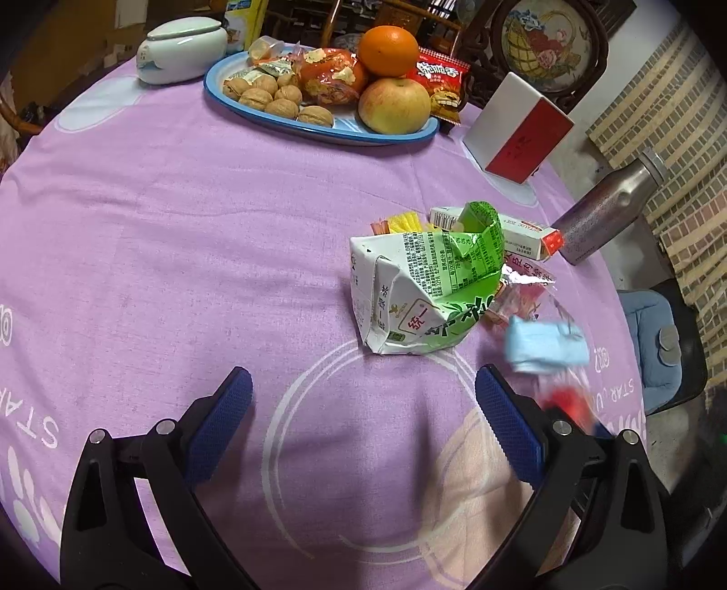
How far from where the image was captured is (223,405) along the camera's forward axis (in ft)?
0.28

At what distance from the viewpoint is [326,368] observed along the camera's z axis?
151 mm

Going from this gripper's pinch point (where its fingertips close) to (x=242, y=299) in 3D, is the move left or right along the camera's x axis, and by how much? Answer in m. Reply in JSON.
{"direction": "left", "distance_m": 0.070}

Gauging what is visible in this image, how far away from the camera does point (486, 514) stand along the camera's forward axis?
0.13m

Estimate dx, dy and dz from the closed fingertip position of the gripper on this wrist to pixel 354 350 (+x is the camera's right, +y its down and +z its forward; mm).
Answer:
(-5, 0, 31)

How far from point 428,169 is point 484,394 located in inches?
10.06

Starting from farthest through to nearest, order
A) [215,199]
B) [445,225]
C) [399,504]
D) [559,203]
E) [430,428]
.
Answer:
[559,203] → [445,225] → [215,199] → [430,428] → [399,504]

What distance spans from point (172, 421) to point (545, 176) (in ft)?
2.10

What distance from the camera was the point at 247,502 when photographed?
0.10 m

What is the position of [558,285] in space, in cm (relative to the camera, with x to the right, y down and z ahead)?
(23.4, -0.7, 27.9)

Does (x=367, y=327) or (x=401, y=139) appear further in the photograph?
(x=401, y=139)

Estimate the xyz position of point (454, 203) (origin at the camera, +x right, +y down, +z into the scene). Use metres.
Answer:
(0.094, -0.091, 0.269)

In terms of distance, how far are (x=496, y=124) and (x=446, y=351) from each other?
32.0 centimetres

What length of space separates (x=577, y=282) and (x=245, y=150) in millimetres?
424

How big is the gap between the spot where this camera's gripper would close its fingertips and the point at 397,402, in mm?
44

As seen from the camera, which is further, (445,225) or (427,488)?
(445,225)

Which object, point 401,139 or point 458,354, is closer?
point 458,354

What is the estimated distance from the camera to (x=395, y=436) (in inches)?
5.68

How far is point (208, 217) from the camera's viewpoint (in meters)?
0.17

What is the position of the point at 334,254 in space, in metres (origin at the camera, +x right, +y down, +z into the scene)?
(-0.020, -0.024, 0.187)

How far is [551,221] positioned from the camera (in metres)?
0.36

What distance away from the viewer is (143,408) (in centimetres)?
10.3

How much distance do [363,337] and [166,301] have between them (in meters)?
0.12

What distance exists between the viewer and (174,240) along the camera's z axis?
151 millimetres

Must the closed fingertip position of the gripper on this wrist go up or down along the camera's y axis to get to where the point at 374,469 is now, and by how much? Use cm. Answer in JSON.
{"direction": "down", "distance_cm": 6.3}

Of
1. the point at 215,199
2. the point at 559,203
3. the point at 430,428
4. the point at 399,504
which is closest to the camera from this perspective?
the point at 399,504

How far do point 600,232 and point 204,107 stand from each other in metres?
0.51
